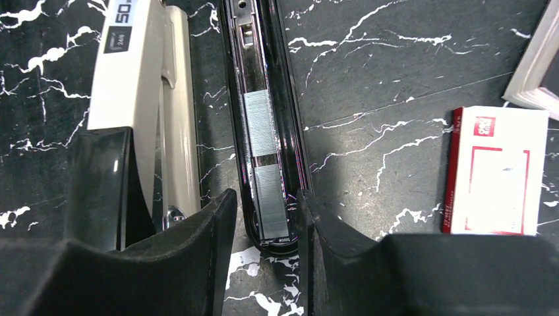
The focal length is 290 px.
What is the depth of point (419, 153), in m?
0.156
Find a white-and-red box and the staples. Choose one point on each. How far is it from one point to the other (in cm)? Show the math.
White-and-red box: pixel (498, 171), depth ≈ 14.0 cm
Staples: pixel (260, 125), depth ≈ 13.9 cm
Difference in the image plane ≈ 12.0 cm
Depth difference = 14.0 - 13.9 = 0.1 cm
Total distance = sqrt(difference in the image plane^2 + depth difference^2) = sqrt(12.0^2 + 0.1^2) = 12.0 cm
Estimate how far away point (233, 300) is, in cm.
17.0
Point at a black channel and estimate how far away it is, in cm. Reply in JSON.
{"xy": [254, 66], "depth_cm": 14.1}
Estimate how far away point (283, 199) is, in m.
0.137
